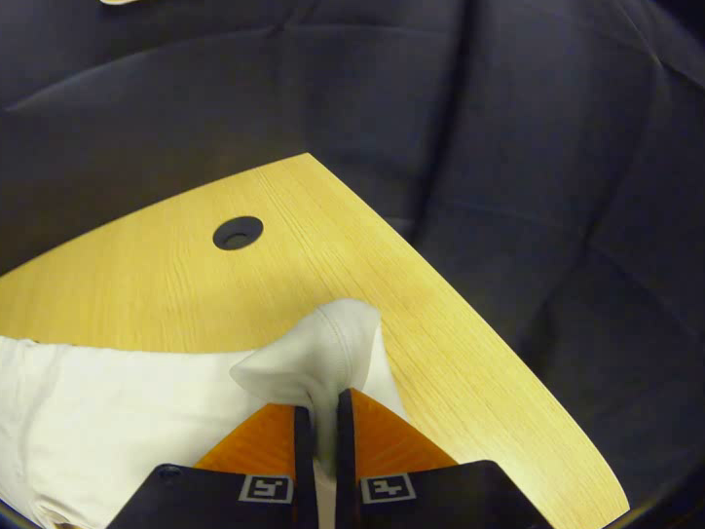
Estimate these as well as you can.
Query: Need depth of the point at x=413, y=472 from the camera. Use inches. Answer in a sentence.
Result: The point at x=413, y=472 is at a depth of 2.7 in.
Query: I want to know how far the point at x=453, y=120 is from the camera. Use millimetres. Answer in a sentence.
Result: In this image, the depth of the point at x=453, y=120 is roughly 329 mm.
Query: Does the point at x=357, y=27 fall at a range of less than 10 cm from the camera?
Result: Nope.
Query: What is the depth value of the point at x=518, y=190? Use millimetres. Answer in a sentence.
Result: The distance from the camera to the point at x=518, y=190 is 348 mm.
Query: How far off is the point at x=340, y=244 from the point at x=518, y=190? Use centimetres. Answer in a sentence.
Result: The vector from the point at x=518, y=190 to the point at x=340, y=244 has a length of 25.4 cm.
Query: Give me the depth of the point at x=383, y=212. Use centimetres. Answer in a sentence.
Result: The distance between the lens and the point at x=383, y=212 is 46.3 cm.
